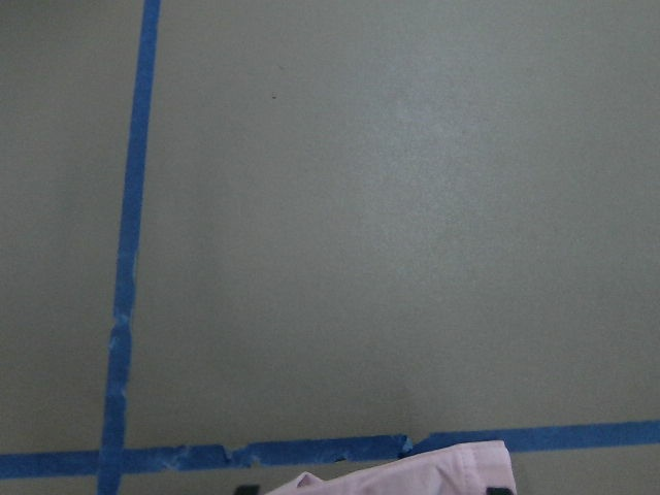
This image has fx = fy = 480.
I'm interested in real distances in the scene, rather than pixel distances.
Q1. How far are pixel column 42, row 39 and pixel column 475, row 144 from each other? Roughly is fine.
A1. 10 inches

Q2. Between pixel column 42, row 39 and pixel column 314, row 241, which is at greater depth?
A2. pixel column 42, row 39

Q3. What is the distance between the camera and pixel column 475, row 169? Roughly is fine.
A3. 10 inches

